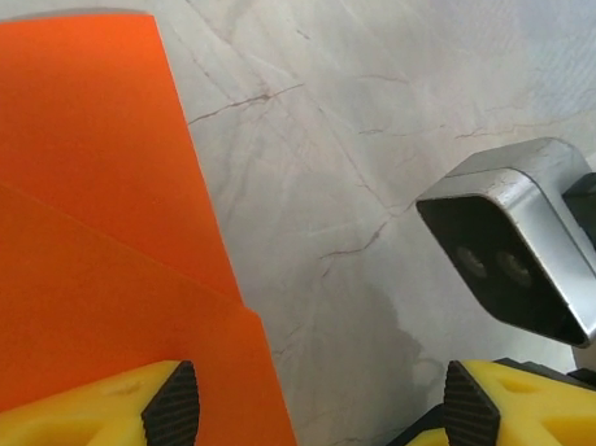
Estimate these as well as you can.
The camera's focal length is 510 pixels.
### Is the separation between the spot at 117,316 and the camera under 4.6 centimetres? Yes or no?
No

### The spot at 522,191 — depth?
Roughly 10.0 centimetres

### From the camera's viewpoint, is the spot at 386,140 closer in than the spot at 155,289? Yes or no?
No

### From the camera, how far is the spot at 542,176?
Roughly 10.1 centimetres

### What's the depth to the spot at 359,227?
Roughly 14.8 centimetres

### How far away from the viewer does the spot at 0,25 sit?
Roughly 8.6 centimetres

